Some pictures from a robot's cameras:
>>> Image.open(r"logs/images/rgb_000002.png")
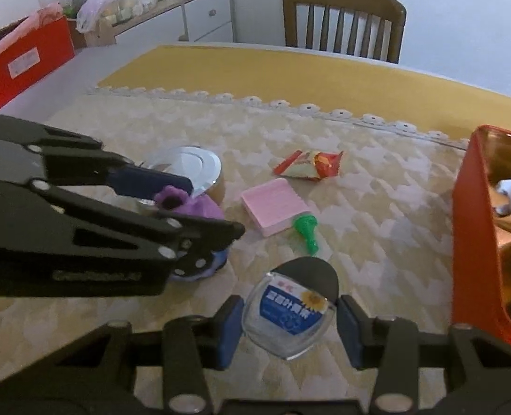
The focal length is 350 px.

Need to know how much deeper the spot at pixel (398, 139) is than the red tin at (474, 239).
Approx. 140 millimeters.
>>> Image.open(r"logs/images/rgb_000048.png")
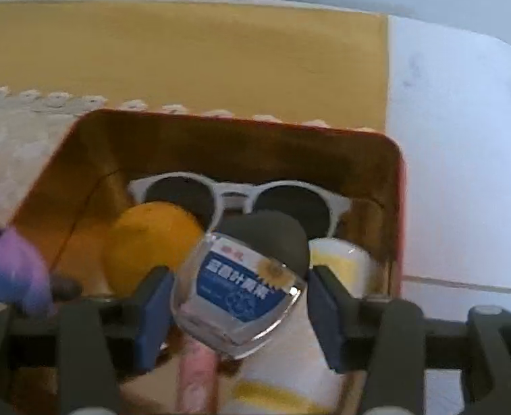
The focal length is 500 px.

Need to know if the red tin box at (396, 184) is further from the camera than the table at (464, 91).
No.
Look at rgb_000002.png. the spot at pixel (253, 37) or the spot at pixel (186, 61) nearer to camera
The spot at pixel (186, 61).
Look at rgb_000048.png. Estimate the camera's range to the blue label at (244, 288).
Approx. 140 millimeters.
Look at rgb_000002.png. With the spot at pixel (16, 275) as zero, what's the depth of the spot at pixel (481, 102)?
Approx. 278 millimeters.
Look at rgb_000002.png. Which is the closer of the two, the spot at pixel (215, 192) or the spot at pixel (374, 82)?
The spot at pixel (215, 192).
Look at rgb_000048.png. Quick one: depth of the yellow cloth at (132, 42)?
Approx. 430 millimeters.
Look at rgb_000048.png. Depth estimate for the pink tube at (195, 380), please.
Approx. 211 millimeters.
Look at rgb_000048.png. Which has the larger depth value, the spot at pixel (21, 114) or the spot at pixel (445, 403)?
The spot at pixel (21, 114).
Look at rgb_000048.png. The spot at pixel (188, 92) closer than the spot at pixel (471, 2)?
Yes.
